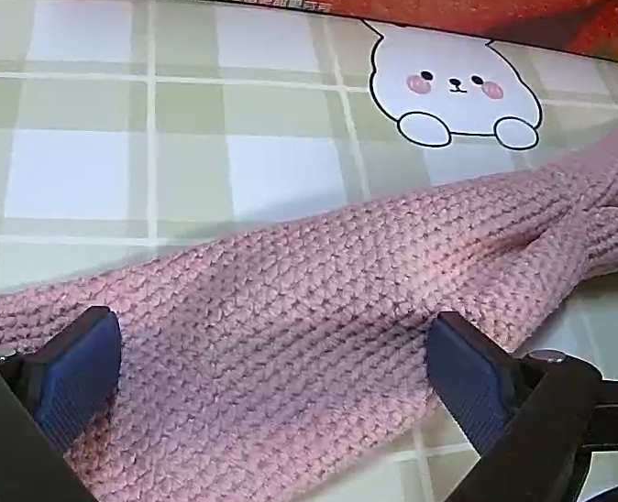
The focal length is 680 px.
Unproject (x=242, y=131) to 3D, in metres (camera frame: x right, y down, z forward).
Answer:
(-0.020, -0.035, 0.202)

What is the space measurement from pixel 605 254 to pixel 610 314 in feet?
0.067

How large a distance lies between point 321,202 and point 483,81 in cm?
9.0

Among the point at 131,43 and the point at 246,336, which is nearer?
the point at 246,336

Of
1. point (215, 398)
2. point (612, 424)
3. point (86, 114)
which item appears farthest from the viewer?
point (86, 114)

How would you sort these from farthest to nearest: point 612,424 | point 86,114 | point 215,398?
1. point 86,114
2. point 215,398
3. point 612,424

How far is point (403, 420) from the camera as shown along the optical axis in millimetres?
153

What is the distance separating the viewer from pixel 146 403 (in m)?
0.143

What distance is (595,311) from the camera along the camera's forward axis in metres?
0.194

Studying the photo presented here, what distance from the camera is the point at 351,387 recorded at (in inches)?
5.99

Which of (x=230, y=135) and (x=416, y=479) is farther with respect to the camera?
(x=230, y=135)

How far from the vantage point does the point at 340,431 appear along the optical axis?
0.149m

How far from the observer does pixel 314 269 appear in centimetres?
16.2

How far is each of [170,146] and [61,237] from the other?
0.141ft

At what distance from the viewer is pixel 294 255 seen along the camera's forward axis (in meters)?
0.165

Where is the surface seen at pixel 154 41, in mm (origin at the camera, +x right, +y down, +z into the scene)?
(-50, -67, 214)

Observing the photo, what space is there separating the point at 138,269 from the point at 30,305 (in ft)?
0.089

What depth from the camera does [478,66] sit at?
24.5cm

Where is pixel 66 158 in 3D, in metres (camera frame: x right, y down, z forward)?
(-0.066, -0.025, 0.181)

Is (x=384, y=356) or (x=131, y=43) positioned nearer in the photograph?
(x=384, y=356)

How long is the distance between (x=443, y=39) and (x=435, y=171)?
0.066m

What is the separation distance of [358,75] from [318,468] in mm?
134

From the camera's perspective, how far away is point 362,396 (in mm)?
152
